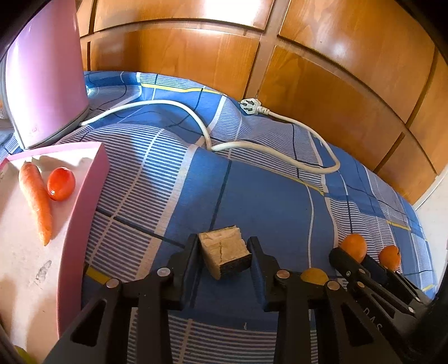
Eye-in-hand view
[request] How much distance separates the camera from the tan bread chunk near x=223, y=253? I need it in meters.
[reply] 0.098
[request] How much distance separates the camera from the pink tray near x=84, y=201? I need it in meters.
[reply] 0.091
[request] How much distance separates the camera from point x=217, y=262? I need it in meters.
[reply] 0.094
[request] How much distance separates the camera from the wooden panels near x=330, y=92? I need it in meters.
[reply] 0.232
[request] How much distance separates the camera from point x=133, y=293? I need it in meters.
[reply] 0.064
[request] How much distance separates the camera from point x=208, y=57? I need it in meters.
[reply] 0.229
